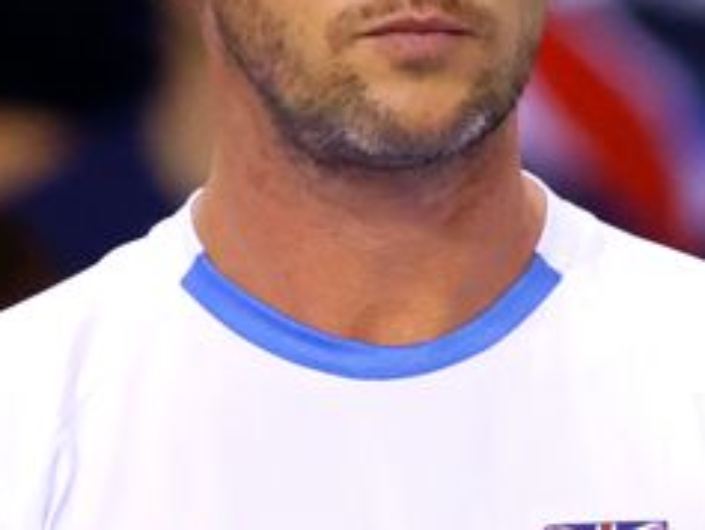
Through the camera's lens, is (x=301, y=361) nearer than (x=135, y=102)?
Yes

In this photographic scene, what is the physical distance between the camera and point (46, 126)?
14.7 metres

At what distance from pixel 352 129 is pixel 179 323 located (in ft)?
1.19

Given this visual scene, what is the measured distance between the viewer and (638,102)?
14.3 meters

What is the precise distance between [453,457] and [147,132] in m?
7.32

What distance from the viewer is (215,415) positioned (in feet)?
22.3

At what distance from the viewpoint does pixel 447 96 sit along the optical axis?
6.51 m

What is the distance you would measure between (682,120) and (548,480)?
7.82 meters

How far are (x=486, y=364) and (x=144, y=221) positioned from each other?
7.05 meters

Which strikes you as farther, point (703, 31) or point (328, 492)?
point (703, 31)

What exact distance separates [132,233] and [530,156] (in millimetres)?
617

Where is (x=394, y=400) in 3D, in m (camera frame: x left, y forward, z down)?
(-0.03, 6.77, 0.10)

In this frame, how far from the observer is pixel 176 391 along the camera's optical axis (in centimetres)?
682

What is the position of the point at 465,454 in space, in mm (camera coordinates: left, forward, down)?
(-83, 6737, 139)

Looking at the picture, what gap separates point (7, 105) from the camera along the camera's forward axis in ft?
48.1

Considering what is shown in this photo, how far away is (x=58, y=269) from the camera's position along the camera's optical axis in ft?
44.4

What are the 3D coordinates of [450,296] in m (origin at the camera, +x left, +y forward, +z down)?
(-0.07, 6.86, 0.02)

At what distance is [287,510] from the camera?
670 cm

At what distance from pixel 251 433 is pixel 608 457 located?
0.87 feet

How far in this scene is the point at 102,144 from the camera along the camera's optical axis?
14.1 meters

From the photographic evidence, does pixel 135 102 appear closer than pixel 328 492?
No
